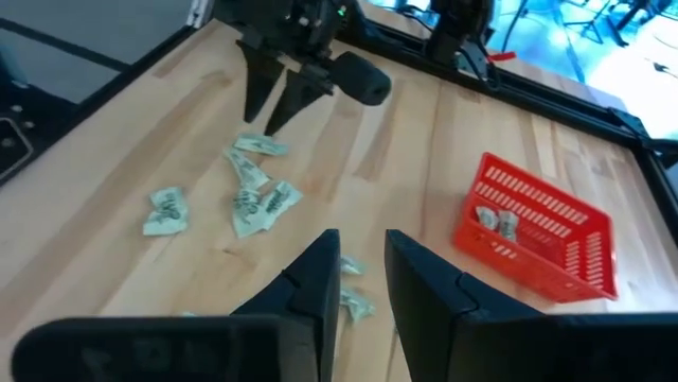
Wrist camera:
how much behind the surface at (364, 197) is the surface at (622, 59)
approximately 113.0 inches

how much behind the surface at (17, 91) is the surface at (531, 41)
approximately 106.1 inches

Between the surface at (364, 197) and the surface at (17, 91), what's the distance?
approximately 14.4 inches

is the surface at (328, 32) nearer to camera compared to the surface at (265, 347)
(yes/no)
no

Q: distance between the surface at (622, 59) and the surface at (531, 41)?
approximately 40.2 inches

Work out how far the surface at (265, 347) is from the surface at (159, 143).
approximately 14.9 inches

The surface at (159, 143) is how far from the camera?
approximately 14.3 inches

